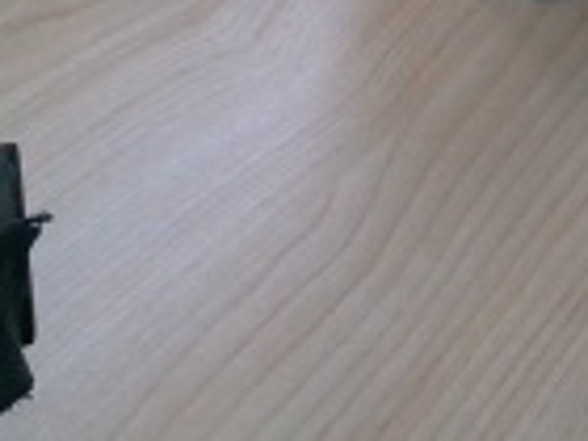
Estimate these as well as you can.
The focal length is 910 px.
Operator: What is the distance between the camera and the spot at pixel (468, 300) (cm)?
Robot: 24.8
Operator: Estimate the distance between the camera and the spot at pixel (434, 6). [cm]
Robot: 28.2
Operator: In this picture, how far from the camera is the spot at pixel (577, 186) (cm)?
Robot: 26.8
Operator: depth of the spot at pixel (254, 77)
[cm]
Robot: 25.9
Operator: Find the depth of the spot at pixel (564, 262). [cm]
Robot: 25.8
